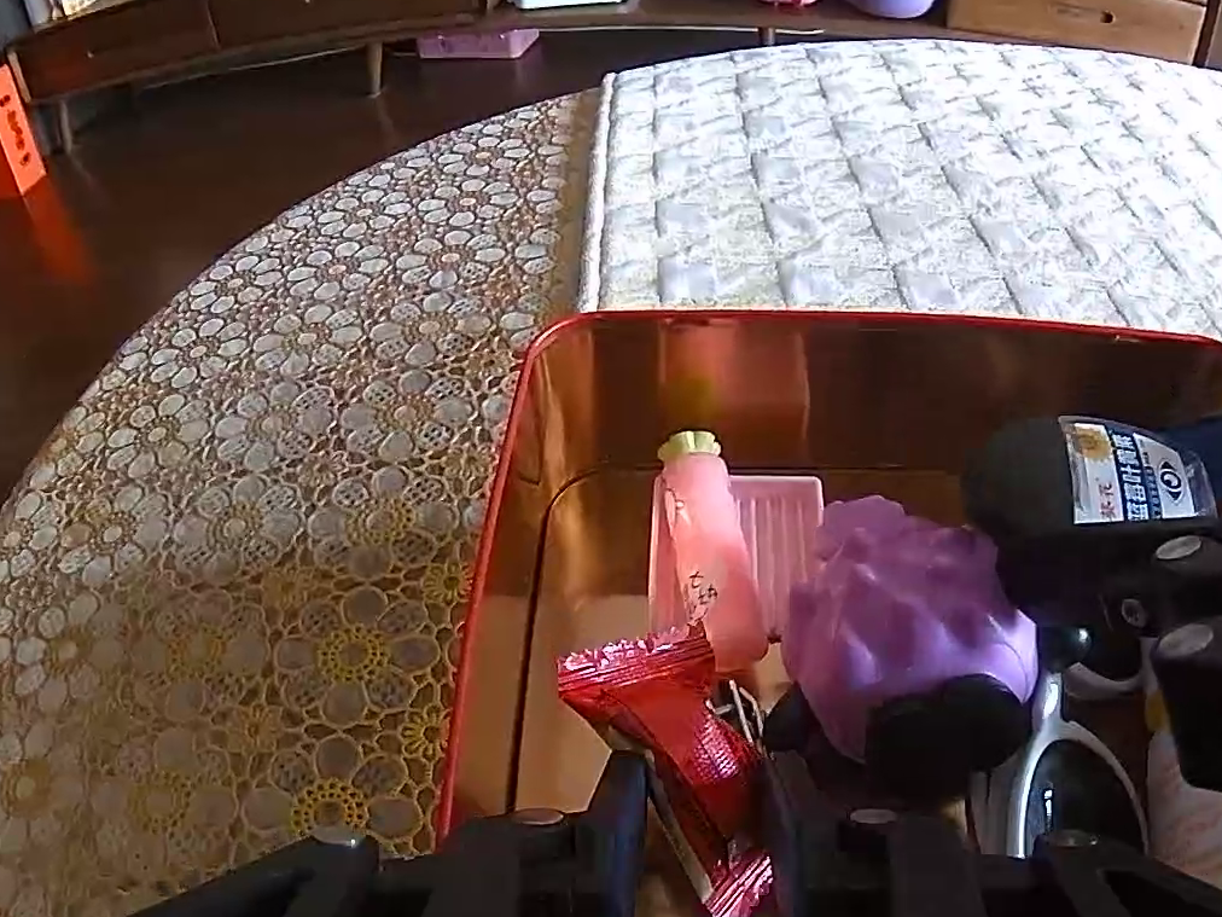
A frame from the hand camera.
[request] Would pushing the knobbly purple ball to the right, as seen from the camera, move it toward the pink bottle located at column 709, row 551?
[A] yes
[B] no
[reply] [B] no
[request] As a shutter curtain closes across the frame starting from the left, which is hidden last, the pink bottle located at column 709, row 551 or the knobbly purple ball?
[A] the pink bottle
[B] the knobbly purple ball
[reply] [B] the knobbly purple ball
